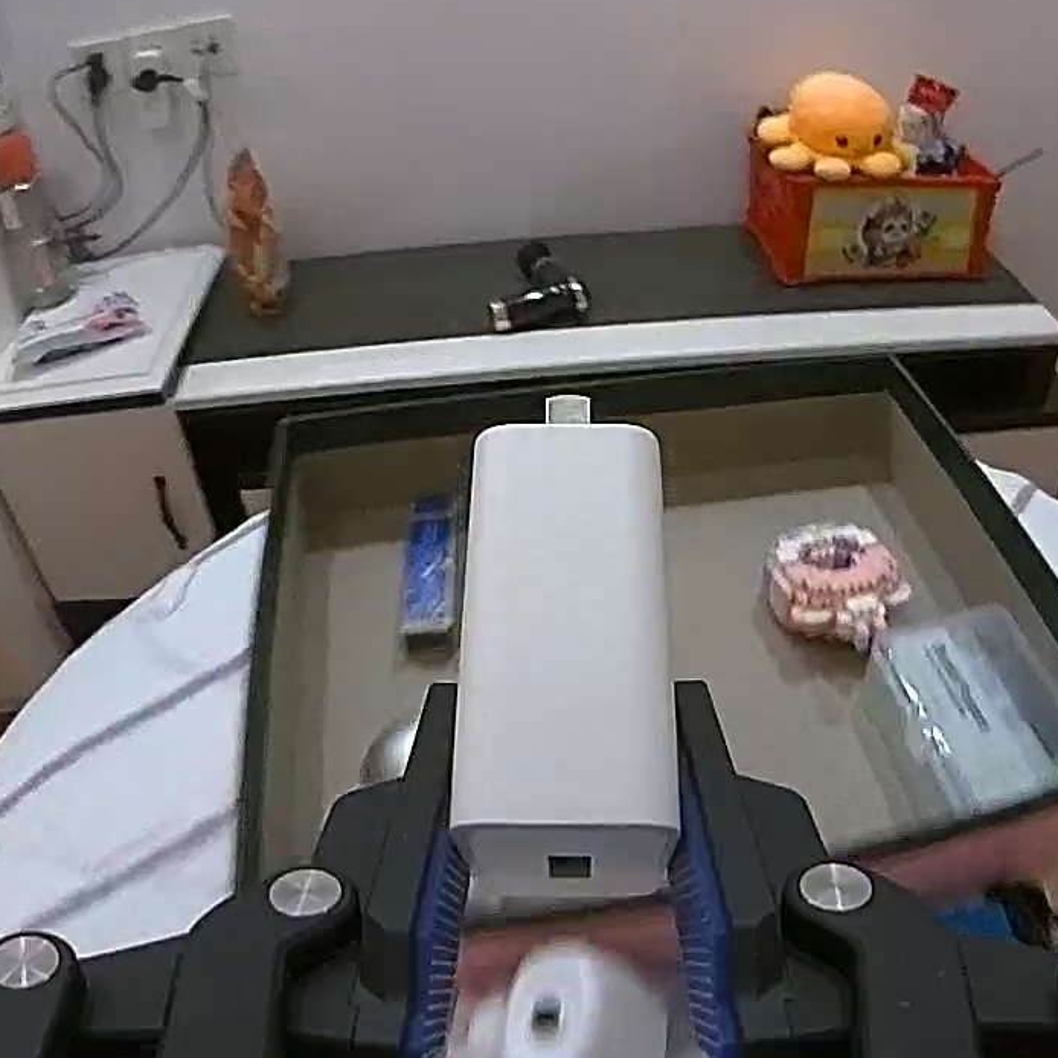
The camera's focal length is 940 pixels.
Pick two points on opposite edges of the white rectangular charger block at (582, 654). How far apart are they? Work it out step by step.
True size ~ 2.2 cm
Endpoints: (461, 654), (668, 654)
Size in the image = 668 - 461 = 207 px
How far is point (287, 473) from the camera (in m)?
0.380
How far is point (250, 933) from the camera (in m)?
0.071
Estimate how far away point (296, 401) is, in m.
1.092
